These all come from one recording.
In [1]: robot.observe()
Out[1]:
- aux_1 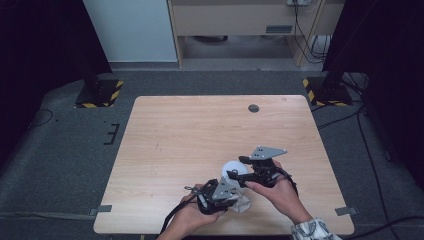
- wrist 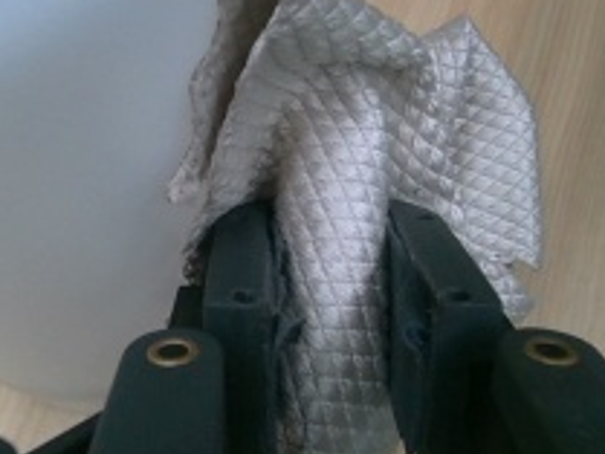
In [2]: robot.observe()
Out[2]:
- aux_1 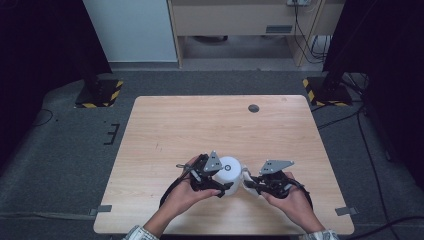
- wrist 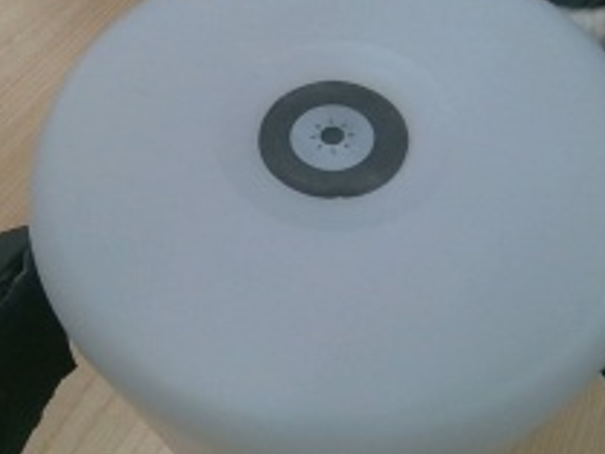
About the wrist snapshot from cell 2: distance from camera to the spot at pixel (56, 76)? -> Estimated at 0.252 m.
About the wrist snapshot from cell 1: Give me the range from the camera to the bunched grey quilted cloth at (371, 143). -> Estimated at 0.094 m.
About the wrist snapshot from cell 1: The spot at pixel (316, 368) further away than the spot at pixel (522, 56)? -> no
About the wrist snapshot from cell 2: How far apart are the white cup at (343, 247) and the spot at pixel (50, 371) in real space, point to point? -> It's about 0.047 m.
